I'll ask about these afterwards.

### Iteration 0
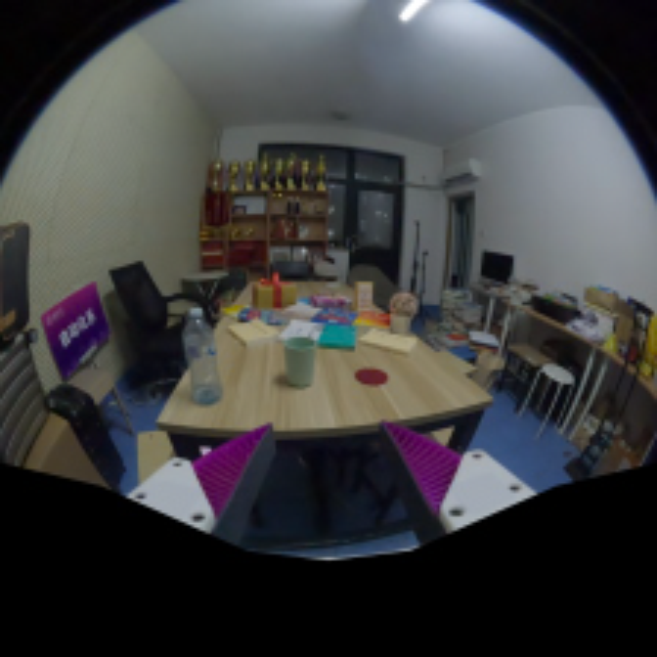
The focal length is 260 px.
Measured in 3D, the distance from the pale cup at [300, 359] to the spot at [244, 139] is 13.0 feet.
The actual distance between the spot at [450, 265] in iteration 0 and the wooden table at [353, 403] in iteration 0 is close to 13.7 feet.

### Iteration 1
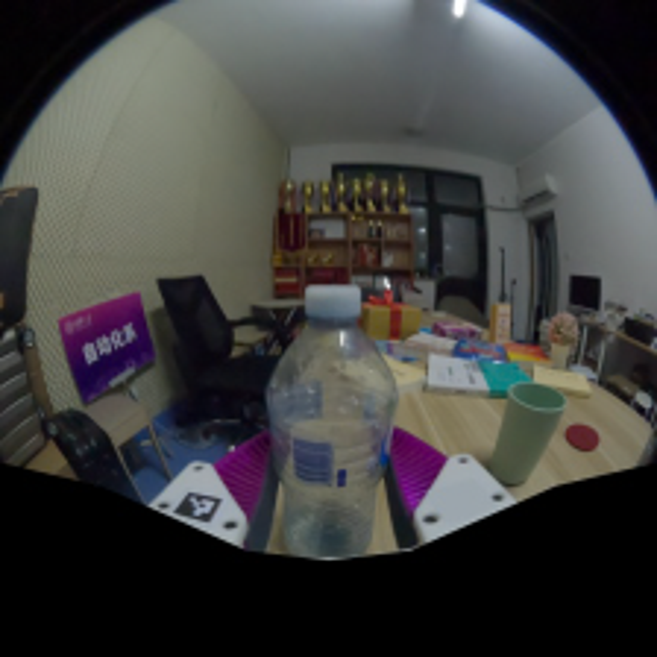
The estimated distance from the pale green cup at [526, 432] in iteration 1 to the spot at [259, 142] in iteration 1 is 10.6 feet.
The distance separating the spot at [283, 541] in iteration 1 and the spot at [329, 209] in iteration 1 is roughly 11.4 feet.
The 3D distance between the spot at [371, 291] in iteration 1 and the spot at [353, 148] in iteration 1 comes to 7.5 feet.
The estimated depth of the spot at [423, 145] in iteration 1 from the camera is 9.4 feet.
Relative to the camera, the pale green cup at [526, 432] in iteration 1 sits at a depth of 0.6 feet.
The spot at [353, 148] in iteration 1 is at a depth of 10.1 feet.
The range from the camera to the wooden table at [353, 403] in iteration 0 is 1.9 feet.
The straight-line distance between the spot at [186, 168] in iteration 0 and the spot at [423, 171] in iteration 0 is 11.8 feet.
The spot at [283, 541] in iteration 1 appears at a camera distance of 0.5 feet.
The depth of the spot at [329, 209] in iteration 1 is 10.4 feet.
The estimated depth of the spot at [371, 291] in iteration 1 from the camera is 8.7 feet.
